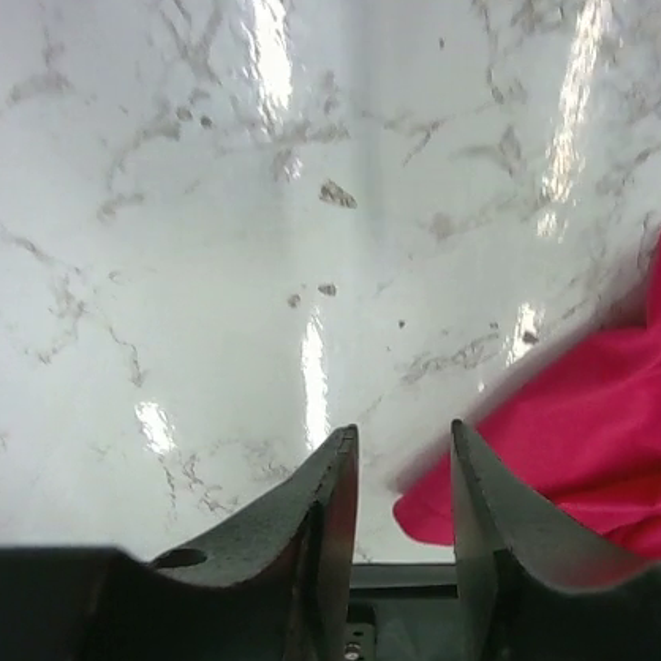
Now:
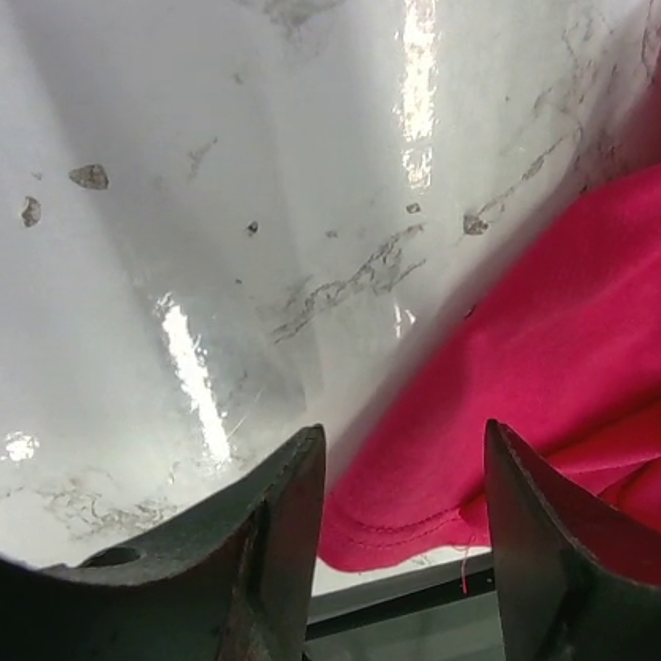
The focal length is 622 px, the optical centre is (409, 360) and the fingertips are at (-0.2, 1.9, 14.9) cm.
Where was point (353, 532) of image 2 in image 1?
[427, 515]
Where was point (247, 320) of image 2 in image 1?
[387, 370]
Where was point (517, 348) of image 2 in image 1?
[549, 417]
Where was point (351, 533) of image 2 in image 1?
[425, 516]
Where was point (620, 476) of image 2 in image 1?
[626, 522]
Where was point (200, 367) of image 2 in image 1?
[353, 393]
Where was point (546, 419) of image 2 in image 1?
[569, 468]
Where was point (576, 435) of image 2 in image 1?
[591, 484]
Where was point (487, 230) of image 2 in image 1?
[538, 342]
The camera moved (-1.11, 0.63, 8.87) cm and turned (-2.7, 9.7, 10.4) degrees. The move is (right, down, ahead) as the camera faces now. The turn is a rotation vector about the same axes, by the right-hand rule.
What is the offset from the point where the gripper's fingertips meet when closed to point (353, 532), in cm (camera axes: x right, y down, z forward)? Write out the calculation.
Match in image 1: (427, 515)
Lens distortion: small
Corrected for the turn = (427, 515) rotated by (2.7, -9.7, -10.4) degrees = (347, 489)
Shift in y = 489 - 532 = -43 px
Pixels from centre = 489 - 360 = 129 px
Depth = (focal length × move down - pixels from centre × move ahead) / shift = (622 × 0.63 - 129 × 8.87) / (-43) = (391.86 - 1144.23) / (-43) = -752.37 / (-43) = 17.5 cm
Right of the camera = (x - centre x) × depth / focal length = (353 - 409) × 17.5 / 622 = -1.6 cm
Down from the camera = (y - centre y) × depth / focal length = (532 - 360) × 17.5 / 622 = 4.8 cm
Offset = (right, down, depth) - fingertips = (-1.6, 4.8, 17.5) - (-0.2, 1.9, 14.9) = (-1.4, 2.9, 2.6) cm
Would the fingertips close on that exact spot? no
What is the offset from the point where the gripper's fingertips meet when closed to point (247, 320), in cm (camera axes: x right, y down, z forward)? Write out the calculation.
Match in image 1: (387, 370)
Lens distortion: small
Corrected for the turn = (387, 370) rotated by (2.7, -9.7, -10.4) degrees = (280, 354)
Shift in y = 354 - 320 = 34 px
Pixels from centre = 354 - 360 = -6 px
Depth = (focal length × move down - pixels from centre × move ahead) / shift = (622 × 0.63 - (-6) × 8.87) / 34 = (391.86 - (-53.22)) / 34 = 445.08 / 34 = 13.1 cm
Right of the camera = (x - centre x) × depth / focal length = (247 - 409) × 13.1 / 622 = -3.4 cm
Down from the camera = (y - centre y) × depth / focal length = (320 - 360) × 13.1 / 622 = -0.8 cm
Offset = (right, down, depth) - fingertips = (-3.4, -0.8, 13.1) - (-0.2, 1.9, 14.9) = (-3.2, -2.7, -1.8) cm
Would the fingertips close on that exact spot? no
